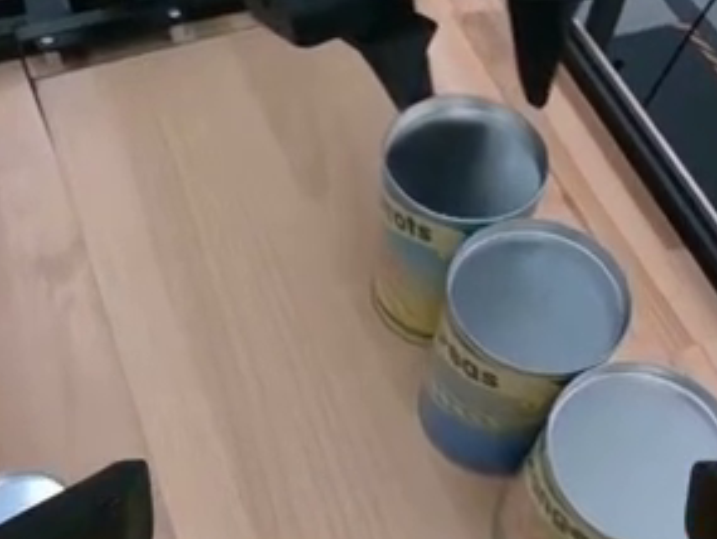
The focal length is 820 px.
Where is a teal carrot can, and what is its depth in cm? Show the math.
Position in the image: (466, 152)
Endpoints: (376, 274), (511, 108)
Apparent span = sqrt((511 - 376)**2 + (274 - 108)**2) = 214 px
True span ~ 9.3 cm
Depth = focal length * true span / apparent span = 820 * 9.3 / 214 = 35.6 cm
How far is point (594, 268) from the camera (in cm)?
31.1
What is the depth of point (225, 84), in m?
0.479
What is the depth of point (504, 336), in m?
0.291
